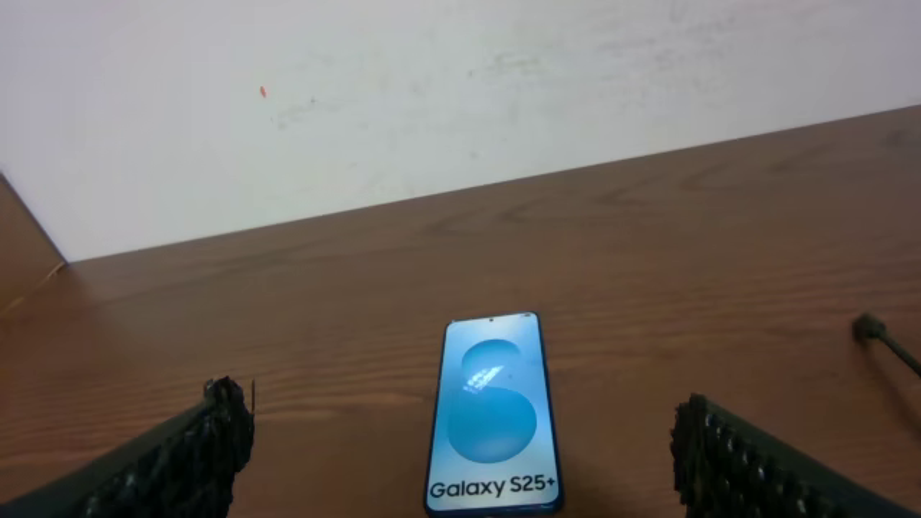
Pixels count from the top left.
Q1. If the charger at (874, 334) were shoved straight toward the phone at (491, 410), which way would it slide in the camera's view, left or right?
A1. left

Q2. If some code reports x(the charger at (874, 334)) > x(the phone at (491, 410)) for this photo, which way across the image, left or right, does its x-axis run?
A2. right

